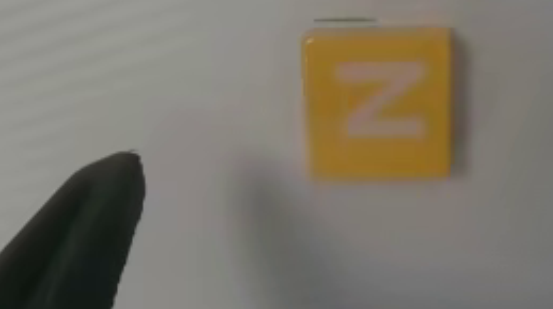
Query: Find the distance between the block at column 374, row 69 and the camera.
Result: ~13.7 cm.
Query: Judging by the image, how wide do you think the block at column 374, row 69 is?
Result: ~2.9 cm.
